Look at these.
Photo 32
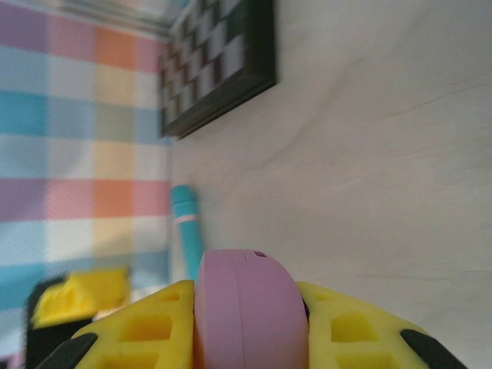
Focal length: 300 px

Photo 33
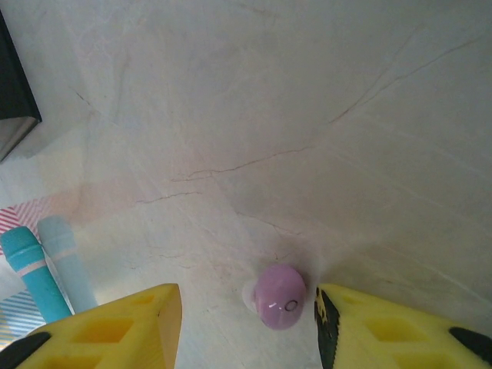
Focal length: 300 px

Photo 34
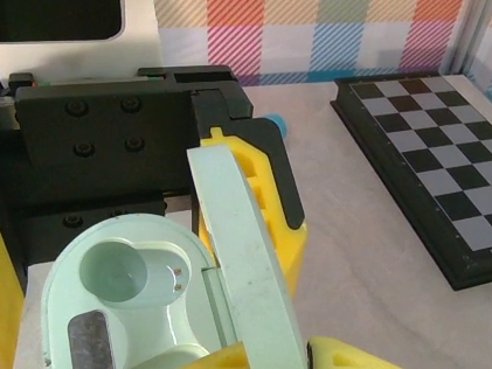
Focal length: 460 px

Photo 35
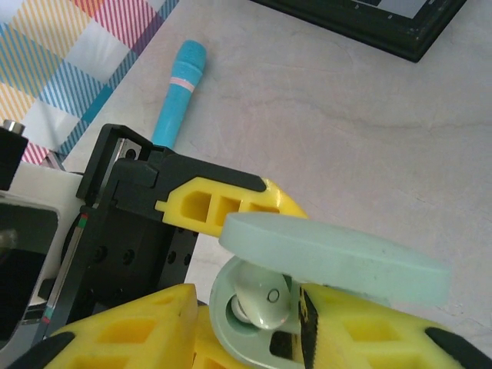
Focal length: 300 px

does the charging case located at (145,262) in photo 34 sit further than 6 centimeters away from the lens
yes
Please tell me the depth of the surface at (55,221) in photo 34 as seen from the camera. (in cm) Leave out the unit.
16.0
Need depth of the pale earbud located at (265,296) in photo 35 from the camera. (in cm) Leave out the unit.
9.2
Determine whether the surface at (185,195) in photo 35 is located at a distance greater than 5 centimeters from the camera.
yes
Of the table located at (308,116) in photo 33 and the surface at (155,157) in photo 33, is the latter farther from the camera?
yes
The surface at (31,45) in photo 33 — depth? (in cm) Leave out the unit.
21.0
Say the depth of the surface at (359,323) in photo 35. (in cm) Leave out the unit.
7.0
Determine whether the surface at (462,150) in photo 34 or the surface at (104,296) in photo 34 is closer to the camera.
surface at (104,296) in photo 34
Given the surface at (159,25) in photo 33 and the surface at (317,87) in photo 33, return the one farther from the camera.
surface at (159,25) in photo 33
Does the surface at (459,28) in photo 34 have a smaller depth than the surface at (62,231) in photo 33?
no
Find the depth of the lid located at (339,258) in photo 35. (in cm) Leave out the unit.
6.2
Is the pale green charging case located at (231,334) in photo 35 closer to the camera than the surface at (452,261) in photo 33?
no
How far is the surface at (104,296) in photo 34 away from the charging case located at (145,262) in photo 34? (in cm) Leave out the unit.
1.2
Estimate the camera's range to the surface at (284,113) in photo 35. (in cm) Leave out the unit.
38.3
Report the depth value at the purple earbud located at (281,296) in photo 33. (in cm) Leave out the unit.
9.2
